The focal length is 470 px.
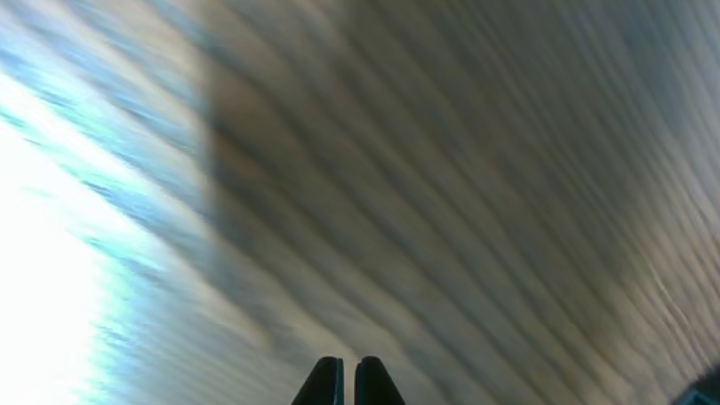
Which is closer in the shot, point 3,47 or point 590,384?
point 3,47

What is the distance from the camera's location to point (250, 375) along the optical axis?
0.455 feet

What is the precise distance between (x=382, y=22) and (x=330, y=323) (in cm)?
8.7

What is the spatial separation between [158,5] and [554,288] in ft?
0.499

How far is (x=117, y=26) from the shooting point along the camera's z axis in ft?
0.332

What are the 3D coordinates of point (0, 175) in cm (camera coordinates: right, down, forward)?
(-8.0, -0.6, 10.2)

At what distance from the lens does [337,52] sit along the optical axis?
0.391ft

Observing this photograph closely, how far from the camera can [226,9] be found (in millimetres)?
108

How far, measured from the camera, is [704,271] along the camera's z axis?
19.6cm

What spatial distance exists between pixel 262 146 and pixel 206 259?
0.111 ft

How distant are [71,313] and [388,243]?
0.087 metres

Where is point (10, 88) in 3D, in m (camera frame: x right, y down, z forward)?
(-0.075, -0.024, 0.098)

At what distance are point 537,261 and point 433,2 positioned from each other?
9.2 centimetres

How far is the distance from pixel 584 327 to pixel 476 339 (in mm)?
49

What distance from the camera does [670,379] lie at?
212 mm

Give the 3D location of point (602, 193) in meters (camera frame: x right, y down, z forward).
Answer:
(0.083, -0.003, 0.164)

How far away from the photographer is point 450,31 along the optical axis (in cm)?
12.8

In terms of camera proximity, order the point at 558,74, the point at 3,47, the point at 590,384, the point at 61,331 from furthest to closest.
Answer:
the point at 590,384 → the point at 558,74 → the point at 61,331 → the point at 3,47

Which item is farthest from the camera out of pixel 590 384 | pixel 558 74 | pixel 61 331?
pixel 590 384

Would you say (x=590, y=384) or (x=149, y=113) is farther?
(x=590, y=384)

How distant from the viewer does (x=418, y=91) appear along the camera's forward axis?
0.425ft

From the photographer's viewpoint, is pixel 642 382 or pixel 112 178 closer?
pixel 112 178

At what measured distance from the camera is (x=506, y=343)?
0.170 m
